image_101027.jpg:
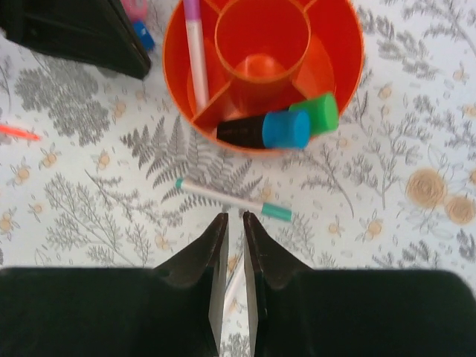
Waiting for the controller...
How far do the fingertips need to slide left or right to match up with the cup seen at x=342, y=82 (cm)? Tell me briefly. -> Around 8.5 centimetres right.
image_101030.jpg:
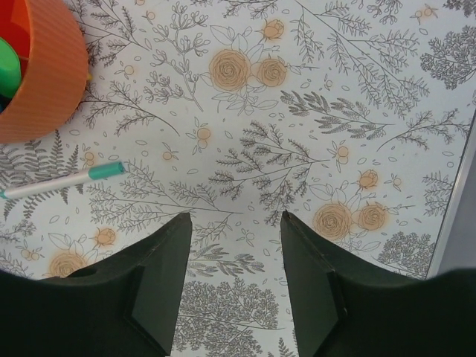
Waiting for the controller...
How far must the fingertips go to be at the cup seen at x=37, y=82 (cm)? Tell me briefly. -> 17.9 centimetres from the fingertips.
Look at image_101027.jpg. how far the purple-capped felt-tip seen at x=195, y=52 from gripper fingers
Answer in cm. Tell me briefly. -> Distance is 14.8 centimetres.
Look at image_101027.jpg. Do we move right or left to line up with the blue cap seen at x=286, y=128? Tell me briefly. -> I'd say right.
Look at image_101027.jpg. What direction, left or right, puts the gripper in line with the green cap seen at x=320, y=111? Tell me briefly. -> I'm going with right.
